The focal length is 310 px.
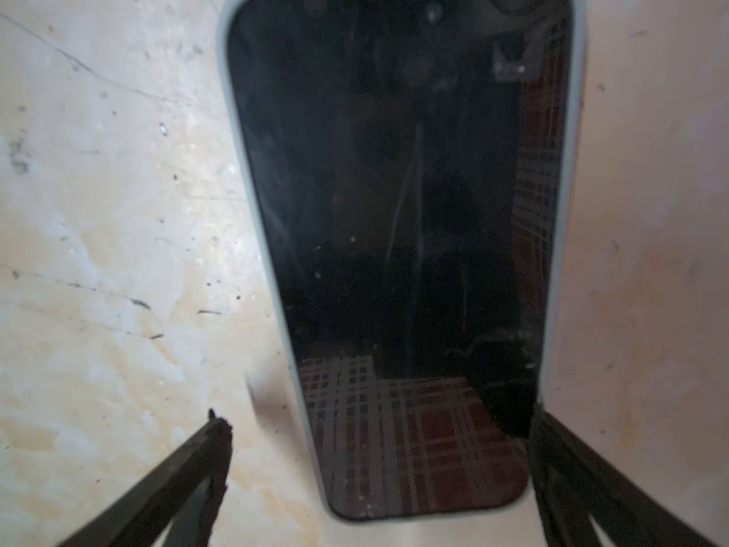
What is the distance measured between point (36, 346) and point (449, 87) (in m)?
0.145

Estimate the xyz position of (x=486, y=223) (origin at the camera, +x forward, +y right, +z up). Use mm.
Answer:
(74, 30, 11)

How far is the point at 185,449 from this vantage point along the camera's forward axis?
81 mm

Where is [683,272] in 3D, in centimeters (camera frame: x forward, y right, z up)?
(8.5, 9.4, 0.0)

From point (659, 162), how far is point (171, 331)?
148 millimetres

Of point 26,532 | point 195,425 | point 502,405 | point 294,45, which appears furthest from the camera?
point 26,532

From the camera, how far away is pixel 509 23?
0.059 metres

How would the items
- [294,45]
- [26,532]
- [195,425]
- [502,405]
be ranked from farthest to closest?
[26,532]
[195,425]
[502,405]
[294,45]

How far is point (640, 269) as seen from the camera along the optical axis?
8.6 cm

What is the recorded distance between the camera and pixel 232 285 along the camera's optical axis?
9.4 cm

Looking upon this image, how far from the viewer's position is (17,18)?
74 millimetres

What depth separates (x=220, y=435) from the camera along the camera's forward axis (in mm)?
94

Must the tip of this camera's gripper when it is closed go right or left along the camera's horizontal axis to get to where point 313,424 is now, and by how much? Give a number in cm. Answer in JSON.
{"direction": "left", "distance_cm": 2.0}

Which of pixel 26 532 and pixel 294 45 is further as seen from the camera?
pixel 26 532

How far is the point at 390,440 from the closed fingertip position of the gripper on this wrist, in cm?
0.6

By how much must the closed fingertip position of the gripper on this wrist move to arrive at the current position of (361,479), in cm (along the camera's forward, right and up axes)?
(1.1, -0.4, -1.7)

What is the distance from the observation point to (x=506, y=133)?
6.6 centimetres

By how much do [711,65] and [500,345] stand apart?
0.264 feet

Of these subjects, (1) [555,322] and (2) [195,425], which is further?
(2) [195,425]

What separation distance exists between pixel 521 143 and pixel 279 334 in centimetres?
8.3

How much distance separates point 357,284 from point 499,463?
0.074 meters

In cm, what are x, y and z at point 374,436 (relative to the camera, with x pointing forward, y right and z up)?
(9.9, 0.3, -4.9)

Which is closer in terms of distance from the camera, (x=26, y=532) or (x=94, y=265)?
(x=94, y=265)

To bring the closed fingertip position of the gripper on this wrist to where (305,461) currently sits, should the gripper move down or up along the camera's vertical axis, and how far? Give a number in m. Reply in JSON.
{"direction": "down", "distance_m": 0.018}

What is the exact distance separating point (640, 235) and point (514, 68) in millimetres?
59

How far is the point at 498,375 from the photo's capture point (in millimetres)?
87

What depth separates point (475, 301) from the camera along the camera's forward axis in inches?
3.18
